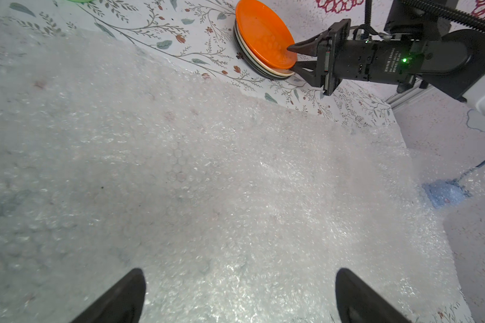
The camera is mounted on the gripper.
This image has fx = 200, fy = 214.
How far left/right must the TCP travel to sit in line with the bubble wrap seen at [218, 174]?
left by 3.5 cm
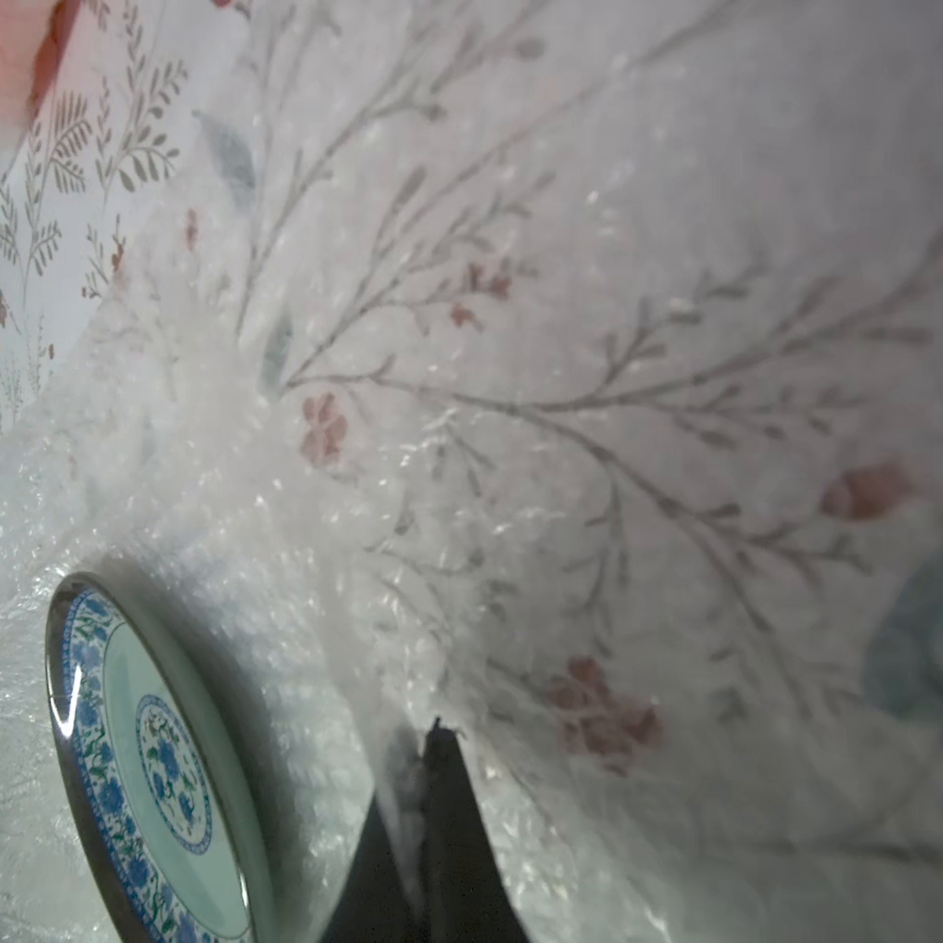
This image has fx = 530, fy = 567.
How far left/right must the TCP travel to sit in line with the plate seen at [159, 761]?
left by 9.2 cm
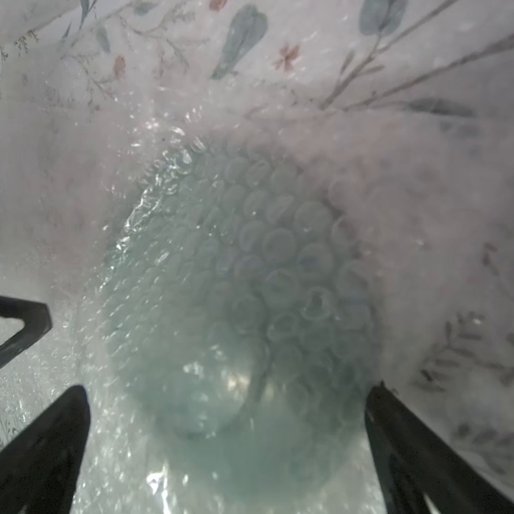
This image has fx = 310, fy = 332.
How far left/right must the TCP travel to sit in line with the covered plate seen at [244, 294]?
right by 0.7 cm
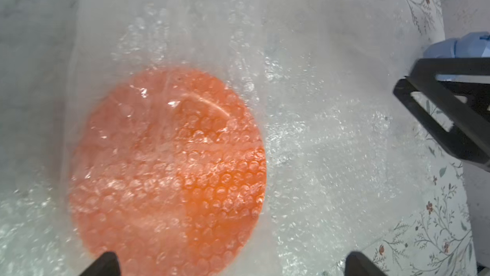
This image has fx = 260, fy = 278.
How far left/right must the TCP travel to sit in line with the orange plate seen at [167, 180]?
left by 5.3 cm
